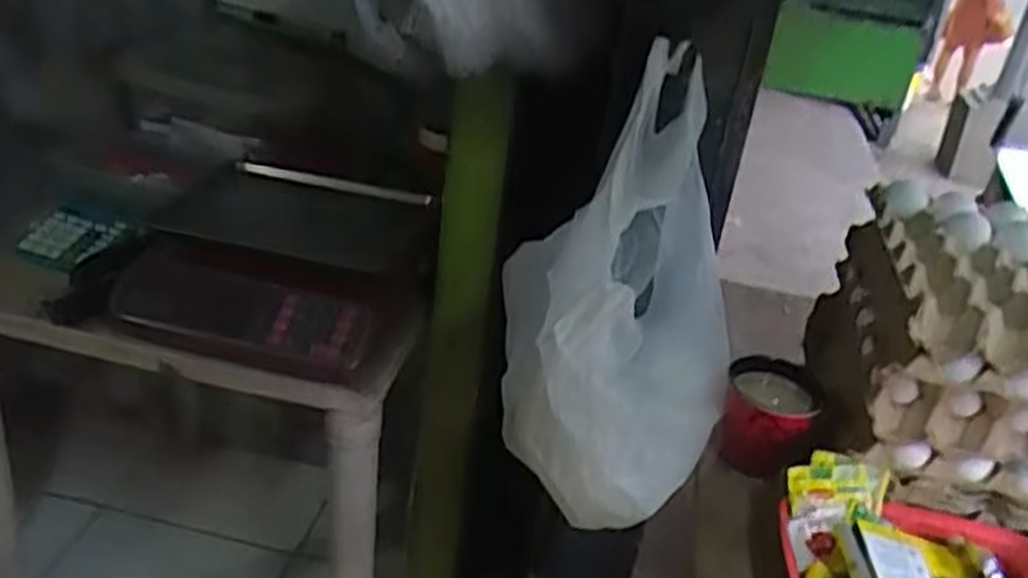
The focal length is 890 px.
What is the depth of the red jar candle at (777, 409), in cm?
81.2
